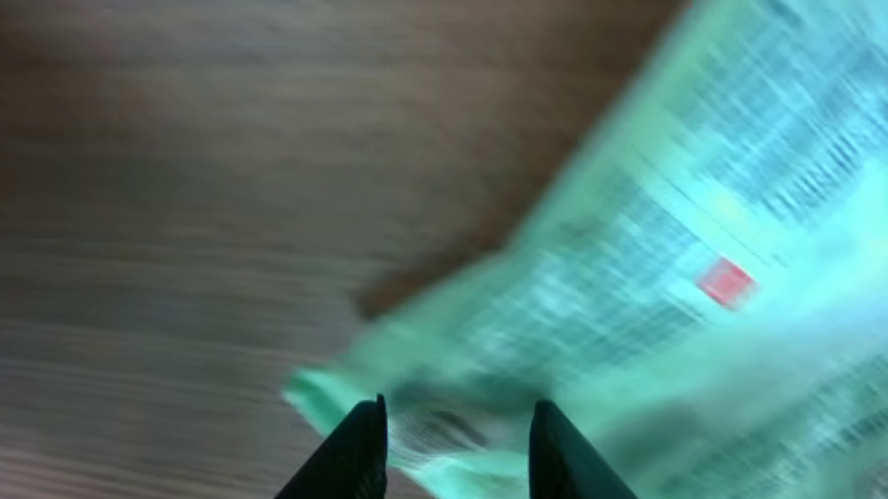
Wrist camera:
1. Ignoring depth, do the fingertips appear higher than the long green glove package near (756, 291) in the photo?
No
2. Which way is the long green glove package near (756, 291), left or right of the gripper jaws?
Right
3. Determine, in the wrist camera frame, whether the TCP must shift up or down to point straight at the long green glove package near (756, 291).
Up
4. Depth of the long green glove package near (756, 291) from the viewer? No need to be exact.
9 centimeters
